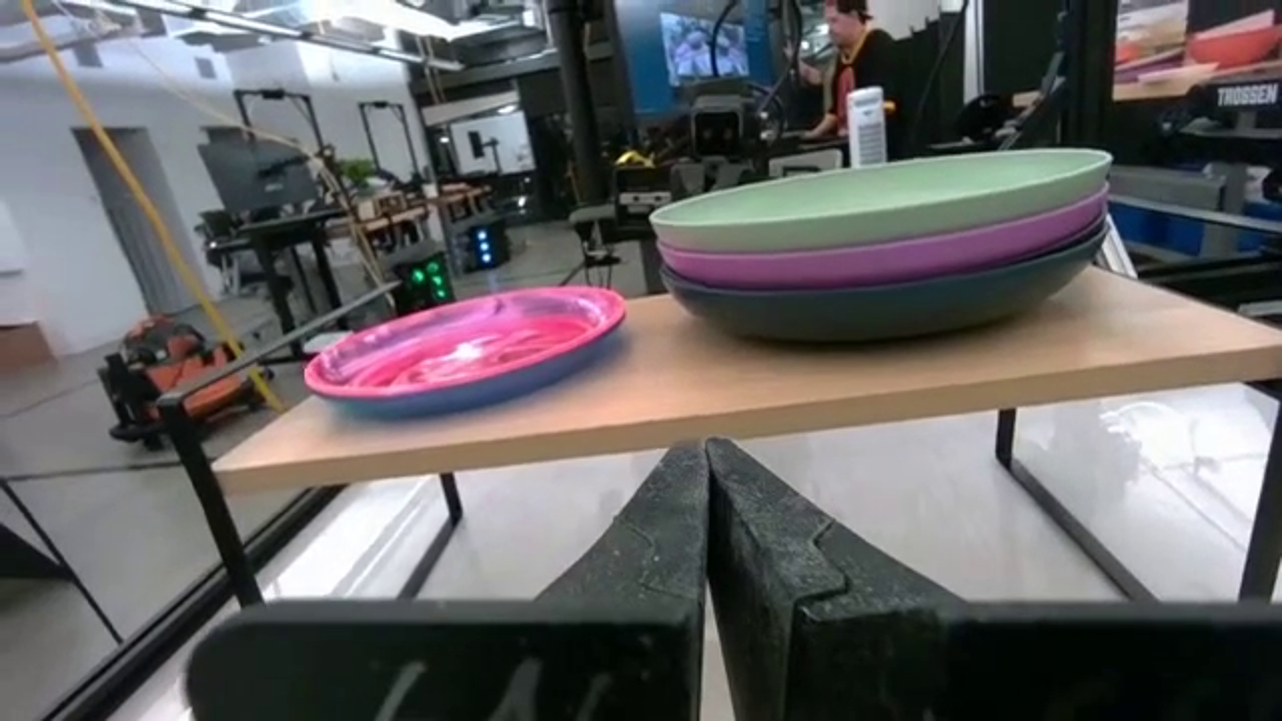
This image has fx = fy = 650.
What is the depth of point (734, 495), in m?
0.084
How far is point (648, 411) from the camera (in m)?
0.248
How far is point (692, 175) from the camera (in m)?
0.568
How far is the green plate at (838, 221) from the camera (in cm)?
24.8
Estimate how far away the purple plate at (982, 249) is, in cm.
24.9
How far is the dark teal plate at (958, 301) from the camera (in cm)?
25.9
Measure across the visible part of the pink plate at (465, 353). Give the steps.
Real span ≈ 14.2 cm
Edge pixels: (311, 389), (622, 320)
Span in the image = √((622 - 311)² + (389 - 320)²) = 319 px
